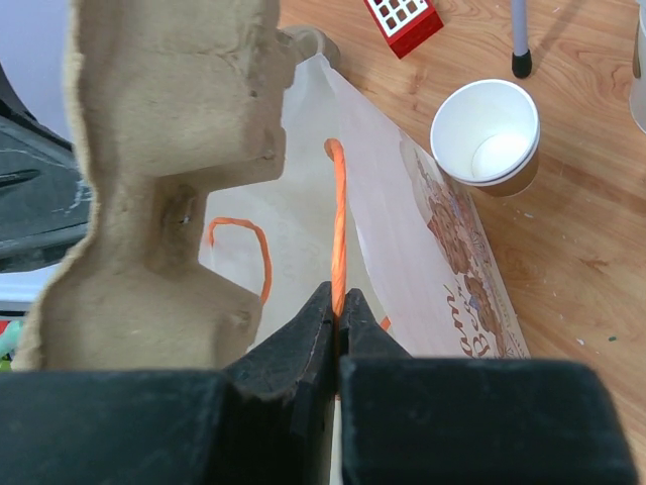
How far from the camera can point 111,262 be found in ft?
0.429

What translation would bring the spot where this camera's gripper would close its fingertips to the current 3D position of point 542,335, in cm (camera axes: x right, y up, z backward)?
(19.8, -7.0, -23.8)

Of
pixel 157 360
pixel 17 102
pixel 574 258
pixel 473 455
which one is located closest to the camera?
pixel 473 455

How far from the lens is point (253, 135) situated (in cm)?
13.8

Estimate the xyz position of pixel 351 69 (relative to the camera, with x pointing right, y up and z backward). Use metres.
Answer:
(0.039, 0.227, -0.565)

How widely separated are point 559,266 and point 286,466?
1.305 ft

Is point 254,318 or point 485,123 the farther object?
point 485,123

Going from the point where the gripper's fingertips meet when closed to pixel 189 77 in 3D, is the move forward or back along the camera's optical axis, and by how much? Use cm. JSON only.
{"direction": "back", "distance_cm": 1.9}

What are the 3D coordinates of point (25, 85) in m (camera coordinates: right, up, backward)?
(-0.398, 0.211, -0.610)

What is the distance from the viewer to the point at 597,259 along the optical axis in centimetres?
37.2

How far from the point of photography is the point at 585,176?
1.272ft

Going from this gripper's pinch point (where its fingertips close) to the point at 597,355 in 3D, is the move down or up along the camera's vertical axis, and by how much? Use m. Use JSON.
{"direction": "down", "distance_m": 0.082}

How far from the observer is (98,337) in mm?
126

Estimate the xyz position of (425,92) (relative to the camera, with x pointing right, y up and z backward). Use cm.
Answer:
(12.1, 17.6, -49.8)

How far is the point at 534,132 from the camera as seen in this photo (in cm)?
32.8

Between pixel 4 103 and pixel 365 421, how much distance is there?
212 mm

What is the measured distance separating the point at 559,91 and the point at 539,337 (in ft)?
0.802

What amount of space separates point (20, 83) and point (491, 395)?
74.1 centimetres

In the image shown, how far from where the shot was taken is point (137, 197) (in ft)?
0.438

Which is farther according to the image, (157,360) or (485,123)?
(485,123)

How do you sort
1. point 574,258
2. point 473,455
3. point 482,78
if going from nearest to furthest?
point 473,455 < point 574,258 < point 482,78

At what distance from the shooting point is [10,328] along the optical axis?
2.590ft

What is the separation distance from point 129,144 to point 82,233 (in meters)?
0.041

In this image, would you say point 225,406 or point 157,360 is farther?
point 157,360

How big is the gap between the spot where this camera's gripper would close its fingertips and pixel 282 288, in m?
0.148

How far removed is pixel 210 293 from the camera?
0.494ft

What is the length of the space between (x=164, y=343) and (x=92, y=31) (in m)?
0.087
